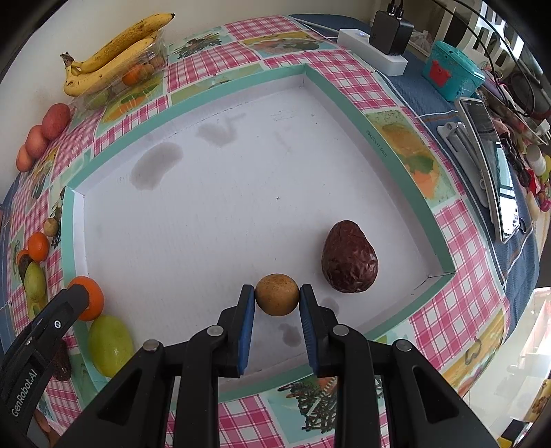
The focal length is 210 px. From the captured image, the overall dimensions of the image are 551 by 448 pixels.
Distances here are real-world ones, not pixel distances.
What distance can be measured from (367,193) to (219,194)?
0.12 m

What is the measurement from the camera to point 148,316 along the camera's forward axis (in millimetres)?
135

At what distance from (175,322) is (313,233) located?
120mm

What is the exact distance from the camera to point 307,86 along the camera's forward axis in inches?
7.05

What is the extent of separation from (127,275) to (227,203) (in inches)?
4.17

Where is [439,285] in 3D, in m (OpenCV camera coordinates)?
(0.112, 0.033, 0.108)

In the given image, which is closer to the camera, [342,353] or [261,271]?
[342,353]

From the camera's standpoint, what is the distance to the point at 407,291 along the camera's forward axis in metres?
0.13

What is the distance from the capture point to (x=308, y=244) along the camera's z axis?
144 mm

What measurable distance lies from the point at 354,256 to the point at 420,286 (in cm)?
7.5

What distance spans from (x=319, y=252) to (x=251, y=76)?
6.70 inches

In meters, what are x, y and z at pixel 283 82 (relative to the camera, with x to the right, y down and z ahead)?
(0.009, -0.157, 0.174)

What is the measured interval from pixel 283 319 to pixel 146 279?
0.359 ft

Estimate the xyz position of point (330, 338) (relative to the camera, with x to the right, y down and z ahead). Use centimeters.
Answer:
(2.2, 4.0, 7.4)

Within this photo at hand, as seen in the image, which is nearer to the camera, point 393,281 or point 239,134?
point 393,281

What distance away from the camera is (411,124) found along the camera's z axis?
0.568 ft

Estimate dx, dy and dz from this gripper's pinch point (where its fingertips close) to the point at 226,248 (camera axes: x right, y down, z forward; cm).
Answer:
(-3.5, -2.8, 1.6)

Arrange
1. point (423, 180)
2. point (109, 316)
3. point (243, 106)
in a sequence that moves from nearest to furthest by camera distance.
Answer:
point (109, 316) → point (423, 180) → point (243, 106)

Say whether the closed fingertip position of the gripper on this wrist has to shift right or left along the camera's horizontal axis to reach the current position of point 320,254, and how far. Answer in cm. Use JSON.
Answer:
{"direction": "right", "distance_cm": 3.0}

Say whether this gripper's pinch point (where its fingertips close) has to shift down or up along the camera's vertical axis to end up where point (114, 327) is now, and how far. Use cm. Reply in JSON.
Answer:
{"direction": "down", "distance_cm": 3.2}

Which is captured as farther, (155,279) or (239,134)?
(239,134)

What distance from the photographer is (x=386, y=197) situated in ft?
0.49

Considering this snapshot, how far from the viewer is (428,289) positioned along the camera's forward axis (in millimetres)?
114

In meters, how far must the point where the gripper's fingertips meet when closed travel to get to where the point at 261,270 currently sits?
0.02

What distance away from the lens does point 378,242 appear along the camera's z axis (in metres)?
0.14

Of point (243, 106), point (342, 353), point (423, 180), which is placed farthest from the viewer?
point (243, 106)

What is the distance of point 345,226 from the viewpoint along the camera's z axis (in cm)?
12.5
